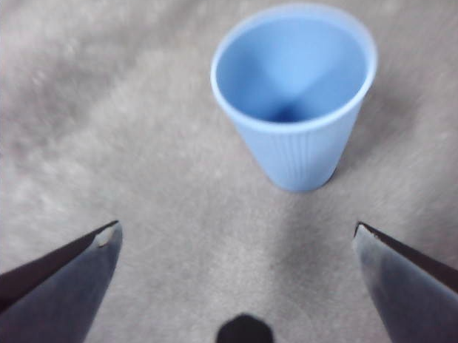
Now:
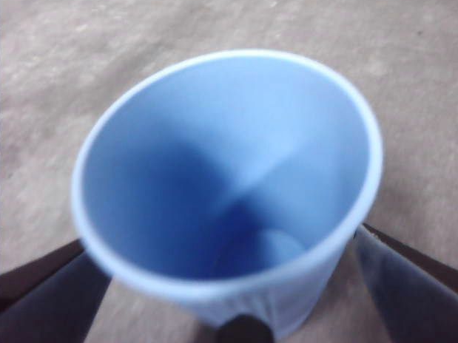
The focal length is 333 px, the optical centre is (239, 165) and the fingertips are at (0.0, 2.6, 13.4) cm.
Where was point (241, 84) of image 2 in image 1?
[294, 30]
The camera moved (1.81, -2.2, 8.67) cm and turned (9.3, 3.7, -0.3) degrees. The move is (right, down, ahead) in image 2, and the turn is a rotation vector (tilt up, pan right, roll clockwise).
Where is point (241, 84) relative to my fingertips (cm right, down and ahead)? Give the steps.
Match in image 1: (294, 30)
Lens distortion: small
With the camera's turn undone = (294, 30) rotated by (-9.3, -3.7, 0.3) degrees = (270, 91)
Disparity in x = 270 − 241 = 29 px
Pixels from centre = 270 − 239 = 31 px
Depth = (focal length × move right − pixels from centre × move ahead) / disparity = (333 × 1.81 − 31 × 8.67) / 29 = (602.73 − 268.77) / 29 = 333.96 / 29 = 11.5 cm
Right of the camera = (x − centre x) × depth / focal length = (241 − 239) × 11.5 / 333 = 0.1 cm
Down from the camera = (y − centre y) × depth / focal length = (84 − 165) × 11.5 / 333 = -2.8 cm
From the fingertips = (right, down, depth) − fingertips = (0.1, -2.8, 11.5) − (0.0, 2.6, 13.4) = (0.1, -5.4, -1.9) cm
Would closing now pinch that exact spot? no
